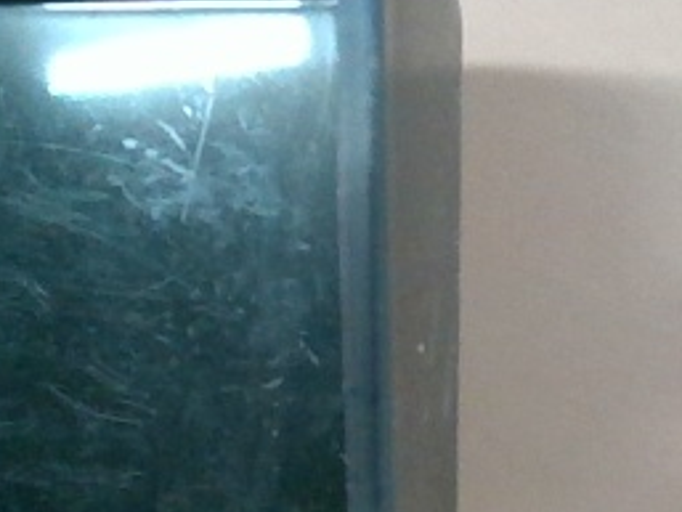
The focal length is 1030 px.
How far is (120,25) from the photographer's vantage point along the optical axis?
21.3 cm

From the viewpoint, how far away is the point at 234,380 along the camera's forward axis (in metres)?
0.21

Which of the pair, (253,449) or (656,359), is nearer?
(253,449)

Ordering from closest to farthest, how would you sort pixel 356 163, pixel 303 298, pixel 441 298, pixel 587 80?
pixel 356 163 < pixel 441 298 < pixel 303 298 < pixel 587 80

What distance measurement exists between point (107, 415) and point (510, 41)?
13.5 centimetres

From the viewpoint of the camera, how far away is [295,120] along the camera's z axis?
0.678ft

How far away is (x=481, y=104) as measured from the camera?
269 millimetres

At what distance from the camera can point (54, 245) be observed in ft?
0.71

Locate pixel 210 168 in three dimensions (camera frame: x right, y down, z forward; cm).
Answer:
(-2.5, -1.6, 21.0)

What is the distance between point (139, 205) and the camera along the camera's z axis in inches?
8.41

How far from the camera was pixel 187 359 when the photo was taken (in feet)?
0.70

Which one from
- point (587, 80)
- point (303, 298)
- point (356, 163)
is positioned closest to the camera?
point (356, 163)

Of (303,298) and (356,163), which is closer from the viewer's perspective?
(356,163)

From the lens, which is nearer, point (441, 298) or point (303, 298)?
point (441, 298)

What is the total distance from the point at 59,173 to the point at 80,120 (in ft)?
0.04

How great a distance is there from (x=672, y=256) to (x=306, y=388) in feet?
0.37

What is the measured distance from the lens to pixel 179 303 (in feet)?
0.70

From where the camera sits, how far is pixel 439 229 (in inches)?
5.85

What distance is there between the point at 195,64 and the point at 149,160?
0.81 inches

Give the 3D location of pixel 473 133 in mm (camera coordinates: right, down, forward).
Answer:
(35, -31, 270)

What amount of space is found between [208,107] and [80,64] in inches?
1.04

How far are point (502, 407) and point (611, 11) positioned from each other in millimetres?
107

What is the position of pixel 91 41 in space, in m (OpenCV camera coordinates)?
(-0.047, -0.041, 0.214)
